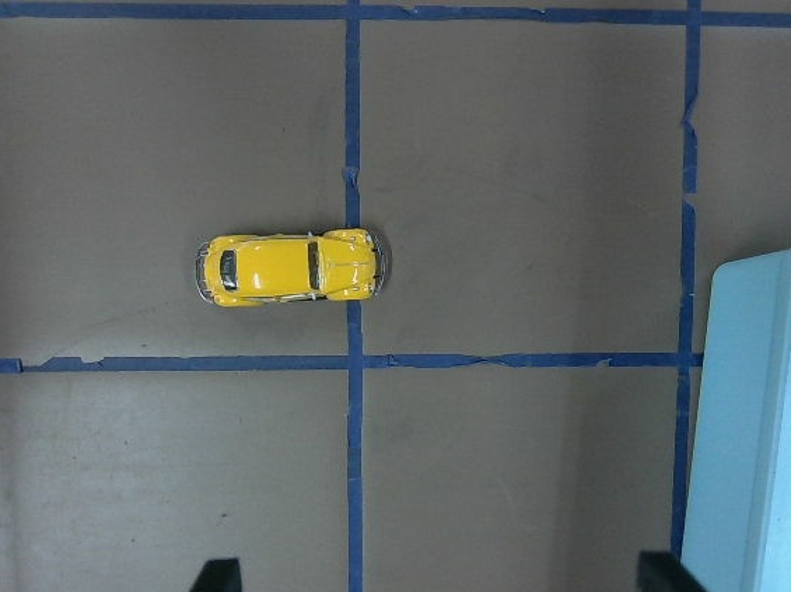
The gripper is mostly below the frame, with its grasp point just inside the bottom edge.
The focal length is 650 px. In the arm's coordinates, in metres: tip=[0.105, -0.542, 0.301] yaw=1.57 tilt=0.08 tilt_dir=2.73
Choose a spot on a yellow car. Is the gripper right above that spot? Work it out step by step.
Yellow car: pixel (245, 272)
Where the gripper would land: (391, 409)
Gap right in the picture ≈ -0.093 m
Gap up in the picture ≈ 0.096 m
Picture right, in the arm's axes = (cos(yaw), sin(yaw)) = (cos(1.57), sin(1.57)) = (0.001, 1.000)
Picture up, in the arm's axes = (-sin(yaw), cos(yaw)) = (-1.000, 0.001)
Move = gap right × picture right + gap up × picture up = -0.093 × (0.001, 1.000) + 0.096 × (-1.000, 0.001) = (-0.096, -0.093) m
Goal = tip + move = (0.105, -0.542) + (-0.096, -0.093) = (0.009, -0.635) m
Length of the move = √((-0.096)² + (-0.093)²) = 0.134 m
Lined up (within 0.02 m)? 0.134 ≥ 0.02, so no
